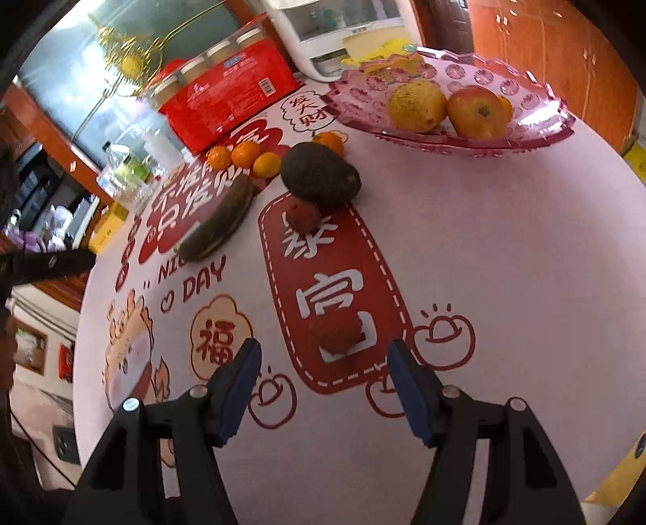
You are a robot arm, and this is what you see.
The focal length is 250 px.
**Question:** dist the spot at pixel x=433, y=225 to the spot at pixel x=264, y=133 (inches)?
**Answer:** ~13.6 in.

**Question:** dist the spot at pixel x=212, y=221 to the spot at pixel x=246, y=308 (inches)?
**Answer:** ~4.4 in.

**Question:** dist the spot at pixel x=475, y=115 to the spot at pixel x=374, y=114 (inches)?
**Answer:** ~4.7 in.

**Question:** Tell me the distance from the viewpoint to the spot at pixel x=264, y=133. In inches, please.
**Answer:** ~14.7 in.

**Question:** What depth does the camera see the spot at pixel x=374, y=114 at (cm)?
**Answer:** ~23.7 cm.

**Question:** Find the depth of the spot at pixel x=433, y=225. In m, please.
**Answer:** ~0.185 m.

